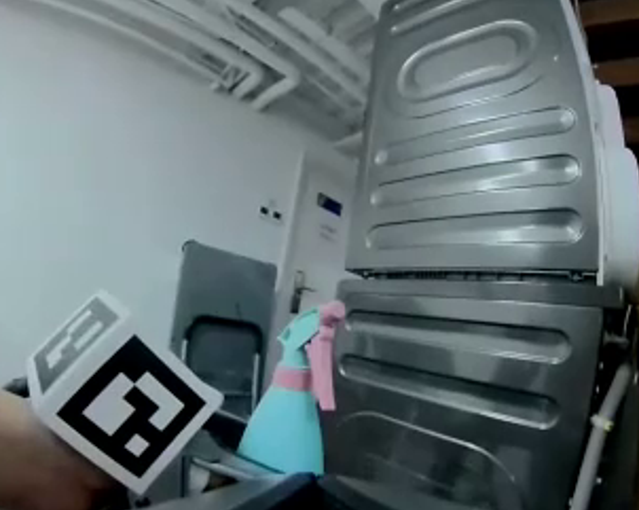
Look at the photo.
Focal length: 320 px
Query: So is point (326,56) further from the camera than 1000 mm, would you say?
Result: Yes
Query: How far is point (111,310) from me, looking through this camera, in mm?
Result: Close to 137 mm.
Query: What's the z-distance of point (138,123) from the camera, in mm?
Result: I'd say 1698 mm.
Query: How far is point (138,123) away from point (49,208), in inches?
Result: Approximately 27.1 in.
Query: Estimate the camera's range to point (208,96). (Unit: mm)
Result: Roughly 2008 mm.
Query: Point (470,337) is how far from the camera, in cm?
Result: Around 46.3 cm.
